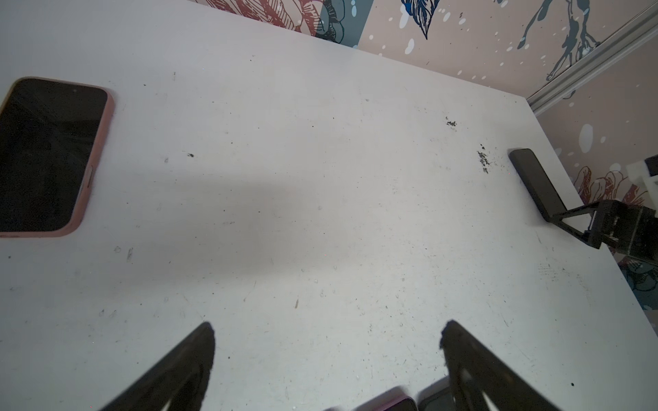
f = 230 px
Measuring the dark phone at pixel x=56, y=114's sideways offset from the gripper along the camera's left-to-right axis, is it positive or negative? Negative.
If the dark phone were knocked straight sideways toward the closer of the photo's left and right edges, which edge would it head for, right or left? Left.
